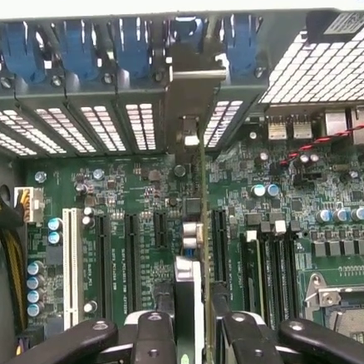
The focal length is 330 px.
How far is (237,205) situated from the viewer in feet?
0.77

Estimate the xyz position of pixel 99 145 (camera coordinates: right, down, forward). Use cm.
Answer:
(-5.3, -2.3, 20.9)

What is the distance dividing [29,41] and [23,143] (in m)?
0.09

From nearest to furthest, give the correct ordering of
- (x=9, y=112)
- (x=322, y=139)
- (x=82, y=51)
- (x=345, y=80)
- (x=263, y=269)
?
(x=82, y=51)
(x=9, y=112)
(x=345, y=80)
(x=322, y=139)
(x=263, y=269)

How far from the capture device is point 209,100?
5.67 inches

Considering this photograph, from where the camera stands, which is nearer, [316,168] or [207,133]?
[207,133]

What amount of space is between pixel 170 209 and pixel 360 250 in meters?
0.14

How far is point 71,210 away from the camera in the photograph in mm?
216

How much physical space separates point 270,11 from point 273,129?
0.14 m

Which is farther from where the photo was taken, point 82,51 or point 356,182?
point 356,182

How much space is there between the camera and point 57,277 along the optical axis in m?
0.22

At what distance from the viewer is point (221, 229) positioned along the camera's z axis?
0.23m

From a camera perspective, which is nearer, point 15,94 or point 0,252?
point 15,94

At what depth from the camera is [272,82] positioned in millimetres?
180

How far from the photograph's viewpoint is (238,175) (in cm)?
23.9

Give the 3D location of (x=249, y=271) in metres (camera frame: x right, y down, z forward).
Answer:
(0.046, 0.062, 0.226)

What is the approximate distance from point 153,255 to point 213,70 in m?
0.14

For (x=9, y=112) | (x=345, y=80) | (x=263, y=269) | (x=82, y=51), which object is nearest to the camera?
(x=82, y=51)

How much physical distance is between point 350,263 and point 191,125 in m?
0.16

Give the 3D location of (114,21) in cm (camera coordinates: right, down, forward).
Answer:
(-2.4, -5.6, 11.4)

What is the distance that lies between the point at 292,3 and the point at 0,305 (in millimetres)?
220

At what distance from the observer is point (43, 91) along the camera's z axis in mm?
130

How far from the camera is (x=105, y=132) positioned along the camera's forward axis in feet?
0.60
